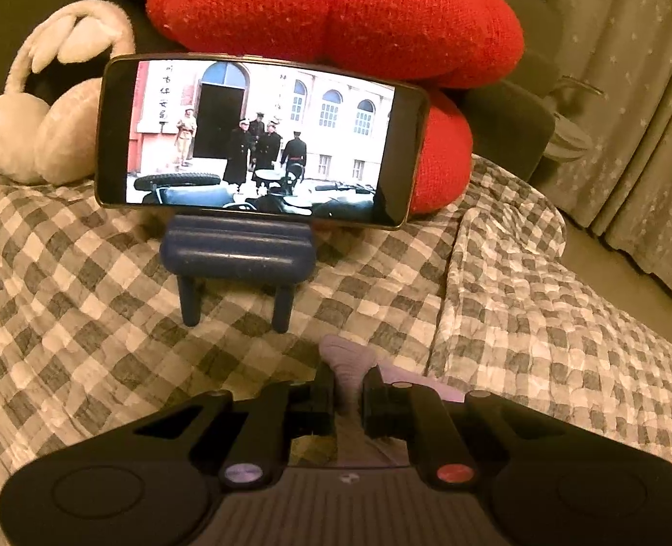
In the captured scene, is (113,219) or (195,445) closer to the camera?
(195,445)

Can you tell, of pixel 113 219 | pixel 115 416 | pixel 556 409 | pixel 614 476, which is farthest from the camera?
pixel 113 219

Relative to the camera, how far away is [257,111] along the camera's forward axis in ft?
0.506

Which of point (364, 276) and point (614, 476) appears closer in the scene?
point (614, 476)

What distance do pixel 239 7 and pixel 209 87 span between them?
8.6 centimetres

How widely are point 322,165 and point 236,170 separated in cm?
4.2

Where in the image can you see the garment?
[347, 358]

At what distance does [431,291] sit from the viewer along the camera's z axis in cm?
25.0

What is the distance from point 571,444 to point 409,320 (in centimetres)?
15.9

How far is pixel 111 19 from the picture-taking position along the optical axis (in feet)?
0.676

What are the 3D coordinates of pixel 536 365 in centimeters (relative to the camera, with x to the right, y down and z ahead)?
(12.7, 5.8, 19.8)

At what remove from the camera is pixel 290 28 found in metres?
0.192

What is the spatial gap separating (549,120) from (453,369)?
16.13 inches

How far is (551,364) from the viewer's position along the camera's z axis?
0.658ft

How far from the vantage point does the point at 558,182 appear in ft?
4.917

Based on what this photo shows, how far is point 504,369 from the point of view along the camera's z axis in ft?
0.635

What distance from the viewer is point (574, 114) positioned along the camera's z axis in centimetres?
129.8

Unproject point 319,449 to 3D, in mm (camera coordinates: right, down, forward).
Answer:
(-8, 80, 150)

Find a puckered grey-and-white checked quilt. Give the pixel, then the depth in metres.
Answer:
[79,295], 0.181 metres

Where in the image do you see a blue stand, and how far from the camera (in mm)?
(239, 257), 160 mm
